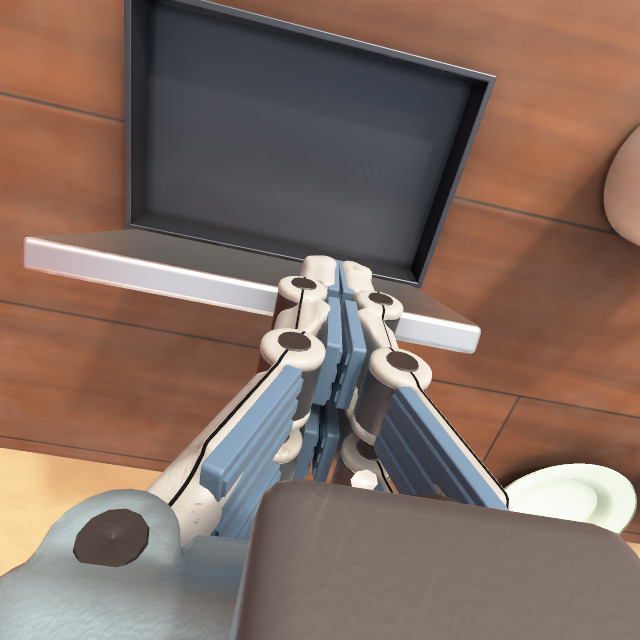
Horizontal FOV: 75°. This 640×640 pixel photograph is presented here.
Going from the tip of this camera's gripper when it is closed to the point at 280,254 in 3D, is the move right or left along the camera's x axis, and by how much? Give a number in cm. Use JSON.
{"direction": "left", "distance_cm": 2.8}

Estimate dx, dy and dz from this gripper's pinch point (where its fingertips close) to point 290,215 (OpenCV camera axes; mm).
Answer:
(-22, -79, 140)

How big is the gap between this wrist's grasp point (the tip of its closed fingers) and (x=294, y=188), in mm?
164

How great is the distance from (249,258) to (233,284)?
0.07 metres

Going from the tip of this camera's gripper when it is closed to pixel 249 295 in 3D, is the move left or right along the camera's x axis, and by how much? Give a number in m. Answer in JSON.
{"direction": "left", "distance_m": 0.030}

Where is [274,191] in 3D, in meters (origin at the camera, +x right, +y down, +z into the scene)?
(-0.031, -0.087, 0.282)

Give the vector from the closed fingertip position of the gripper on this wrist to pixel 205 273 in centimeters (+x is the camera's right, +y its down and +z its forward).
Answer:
(-4.6, -2.4, 1.3)

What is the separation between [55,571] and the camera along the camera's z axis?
0.04 meters

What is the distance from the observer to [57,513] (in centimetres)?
168.6

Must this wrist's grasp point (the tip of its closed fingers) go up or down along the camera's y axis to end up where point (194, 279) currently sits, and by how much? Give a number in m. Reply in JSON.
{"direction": "up", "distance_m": 0.022}

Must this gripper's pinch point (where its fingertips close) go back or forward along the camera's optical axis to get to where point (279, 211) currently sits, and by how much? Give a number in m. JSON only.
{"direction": "forward", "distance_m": 0.139}

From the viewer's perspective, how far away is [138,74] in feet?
0.78

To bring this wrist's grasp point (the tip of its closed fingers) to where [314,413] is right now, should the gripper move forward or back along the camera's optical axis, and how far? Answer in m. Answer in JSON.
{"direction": "back", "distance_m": 0.031}

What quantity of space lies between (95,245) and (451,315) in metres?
0.15

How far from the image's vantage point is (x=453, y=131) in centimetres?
26.5

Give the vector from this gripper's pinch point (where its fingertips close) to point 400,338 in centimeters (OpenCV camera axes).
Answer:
(3.1, 0.2, 2.2)

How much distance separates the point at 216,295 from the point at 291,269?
0.227ft

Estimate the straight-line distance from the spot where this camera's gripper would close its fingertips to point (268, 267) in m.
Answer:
0.08

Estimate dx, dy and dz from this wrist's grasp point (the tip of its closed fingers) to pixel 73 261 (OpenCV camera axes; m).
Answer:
(-0.095, -0.028, 0.008)

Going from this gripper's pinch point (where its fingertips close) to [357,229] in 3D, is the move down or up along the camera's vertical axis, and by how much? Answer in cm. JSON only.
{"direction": "up", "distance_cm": 7.0}
